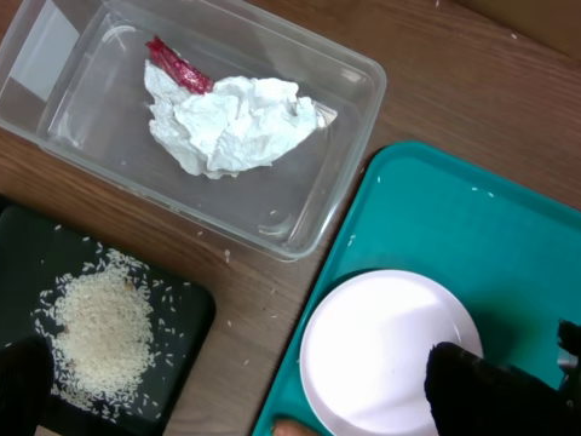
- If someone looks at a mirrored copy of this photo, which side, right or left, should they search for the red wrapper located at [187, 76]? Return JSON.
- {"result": "right"}
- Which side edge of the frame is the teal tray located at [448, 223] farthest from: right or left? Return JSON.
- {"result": "left"}
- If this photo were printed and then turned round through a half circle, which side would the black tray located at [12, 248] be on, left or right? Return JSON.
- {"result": "right"}
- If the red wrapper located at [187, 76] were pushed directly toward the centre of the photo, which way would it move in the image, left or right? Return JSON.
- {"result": "right"}
